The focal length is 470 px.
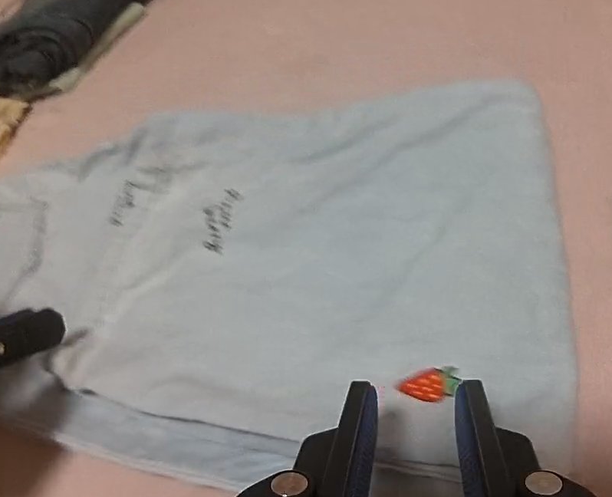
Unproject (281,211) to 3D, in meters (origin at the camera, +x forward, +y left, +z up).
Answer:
(0.221, 0.011, 0.017)

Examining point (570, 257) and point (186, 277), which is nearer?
point (570, 257)

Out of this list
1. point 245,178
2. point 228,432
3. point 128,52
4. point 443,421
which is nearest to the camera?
point 443,421

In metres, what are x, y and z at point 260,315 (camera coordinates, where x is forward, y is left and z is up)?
(0.194, 0.019, -0.027)

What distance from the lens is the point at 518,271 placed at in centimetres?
16.4

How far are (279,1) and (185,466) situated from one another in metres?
0.417

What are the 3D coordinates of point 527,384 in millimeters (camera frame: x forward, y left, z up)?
(137, -70, -44)

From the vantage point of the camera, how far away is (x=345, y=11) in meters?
0.362

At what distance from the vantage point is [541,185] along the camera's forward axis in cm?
18.5

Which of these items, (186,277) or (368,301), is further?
(186,277)

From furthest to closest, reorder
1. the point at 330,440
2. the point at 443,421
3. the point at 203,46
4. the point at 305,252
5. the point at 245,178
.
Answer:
the point at 203,46, the point at 245,178, the point at 305,252, the point at 443,421, the point at 330,440

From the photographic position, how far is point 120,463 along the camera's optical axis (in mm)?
179

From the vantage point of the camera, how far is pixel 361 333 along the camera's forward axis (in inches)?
6.76

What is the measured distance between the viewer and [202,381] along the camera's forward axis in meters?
0.185

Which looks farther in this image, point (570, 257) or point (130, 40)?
point (130, 40)

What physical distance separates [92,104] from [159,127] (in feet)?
0.654

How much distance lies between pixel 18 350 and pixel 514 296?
0.208 m

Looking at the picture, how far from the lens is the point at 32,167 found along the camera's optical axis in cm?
39.2

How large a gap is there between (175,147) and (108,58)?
340mm

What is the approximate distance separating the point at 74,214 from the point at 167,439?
0.194 metres

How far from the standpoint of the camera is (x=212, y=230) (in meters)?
0.235

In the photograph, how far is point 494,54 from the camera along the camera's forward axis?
0.847 ft
